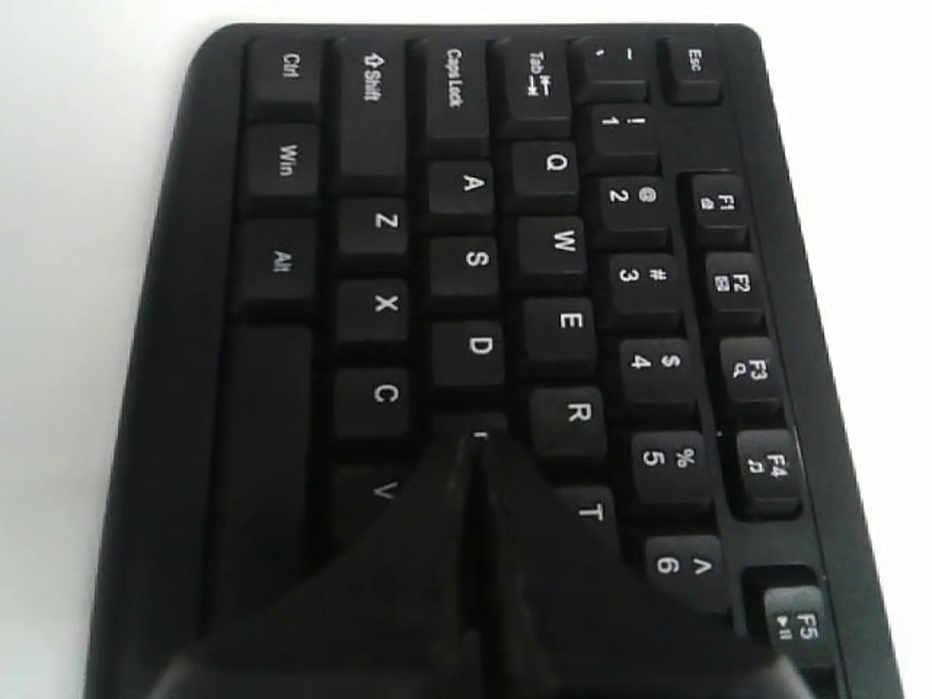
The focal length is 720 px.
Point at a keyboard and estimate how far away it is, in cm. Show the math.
Position in the image: (428, 232)
Opposite edges: (131, 361), (827, 361)
Apparent size = 827 - 131 = 696 px
True size ~ 14.2 cm
Distance from the camera = focal length * true size / apparent size = 720 * 14.2 / 696 = 14.7 cm
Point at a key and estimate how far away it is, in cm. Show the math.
Position in the image: (370, 134)
Opposite edges: (337, 116), (406, 115)
Apparent size = sqrt((406 - 337)**2 + (116 - 115)**2) = 69 px
True size ~ 1.5 cm
Distance from the camera = focal length * true size / apparent size = 720 * 1.5 / 69 = 15.7 cm
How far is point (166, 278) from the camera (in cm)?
14.9
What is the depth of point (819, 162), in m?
0.188
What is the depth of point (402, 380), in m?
0.140
